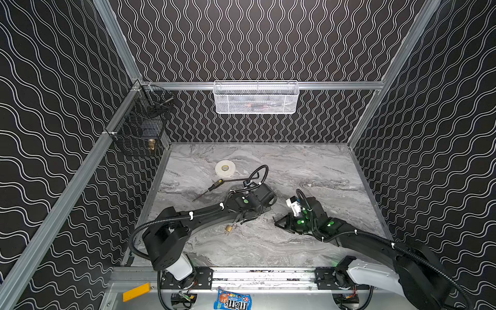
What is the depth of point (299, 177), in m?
1.051
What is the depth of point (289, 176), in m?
1.070
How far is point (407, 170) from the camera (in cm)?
80.2
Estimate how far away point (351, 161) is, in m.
1.135
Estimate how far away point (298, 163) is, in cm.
113.5
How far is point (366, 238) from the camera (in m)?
0.536
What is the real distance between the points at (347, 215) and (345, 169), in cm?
28.7
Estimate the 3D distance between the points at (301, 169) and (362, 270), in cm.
59.7
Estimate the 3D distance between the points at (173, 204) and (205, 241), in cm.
25.9
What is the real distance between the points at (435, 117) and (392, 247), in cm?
52.2
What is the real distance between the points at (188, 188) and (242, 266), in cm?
47.4
